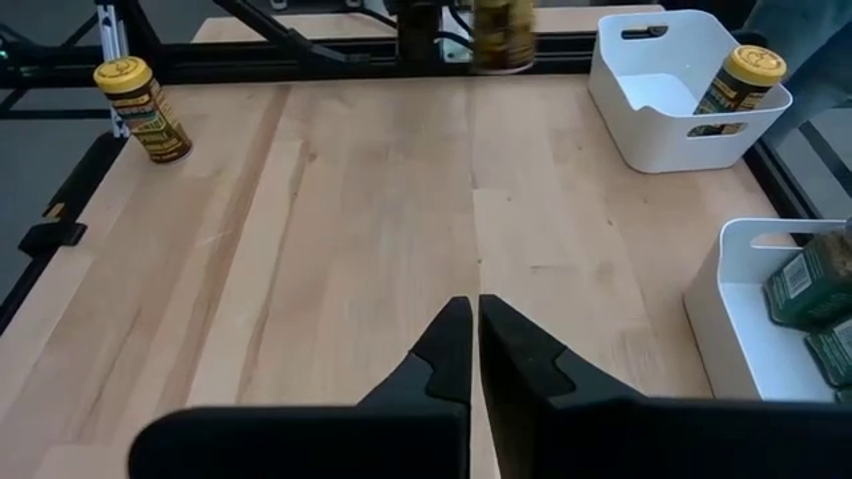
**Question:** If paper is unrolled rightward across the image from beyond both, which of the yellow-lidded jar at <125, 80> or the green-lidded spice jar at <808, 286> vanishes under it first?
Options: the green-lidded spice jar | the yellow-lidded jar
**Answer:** the yellow-lidded jar

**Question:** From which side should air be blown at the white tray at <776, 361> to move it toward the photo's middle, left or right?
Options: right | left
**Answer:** right

